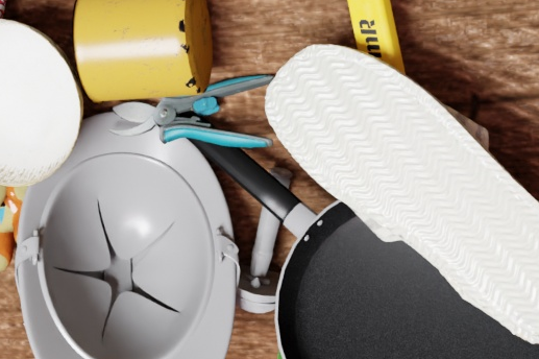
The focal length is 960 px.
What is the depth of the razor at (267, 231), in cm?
83.3
